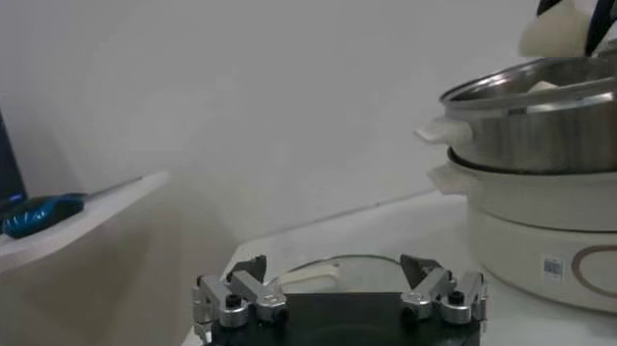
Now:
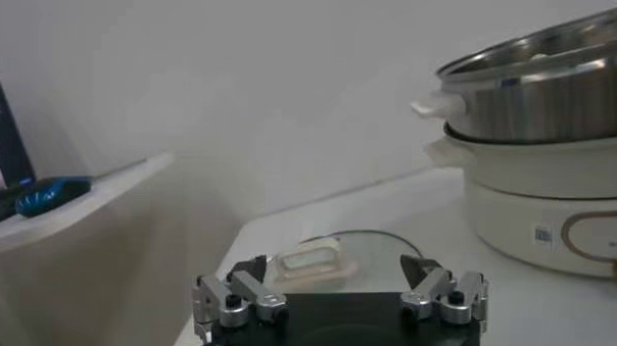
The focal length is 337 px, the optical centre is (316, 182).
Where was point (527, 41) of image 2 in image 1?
[530, 68]
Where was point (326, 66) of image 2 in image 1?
[327, 88]
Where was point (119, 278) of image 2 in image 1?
[109, 298]
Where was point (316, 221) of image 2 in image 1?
[314, 244]
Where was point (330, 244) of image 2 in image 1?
[329, 271]
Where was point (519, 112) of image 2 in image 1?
[527, 142]
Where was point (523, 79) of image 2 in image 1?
[530, 109]
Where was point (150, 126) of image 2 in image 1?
[148, 143]
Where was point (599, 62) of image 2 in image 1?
[606, 96]
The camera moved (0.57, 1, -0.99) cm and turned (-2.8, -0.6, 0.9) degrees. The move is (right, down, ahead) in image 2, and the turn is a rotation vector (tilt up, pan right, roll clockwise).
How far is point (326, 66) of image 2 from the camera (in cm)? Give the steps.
In image 1: (327, 88)
Lens distortion: small
With the camera's turn undone = (327, 88) rotated by (2.8, 0.6, -0.9) degrees = (329, 70)
Shift in y = 70 − 66 = 4 px, too small to triangulate
Depth ≈ 66.5 cm
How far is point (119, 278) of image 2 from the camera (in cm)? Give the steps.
In image 1: (109, 298)
Lens distortion: small
With the camera's turn undone = (109, 298) rotated by (2.8, 0.6, -0.9) degrees = (119, 282)
Shift in y = 282 − 278 = 4 px, too small to triangulate
Depth ≈ 85.6 cm
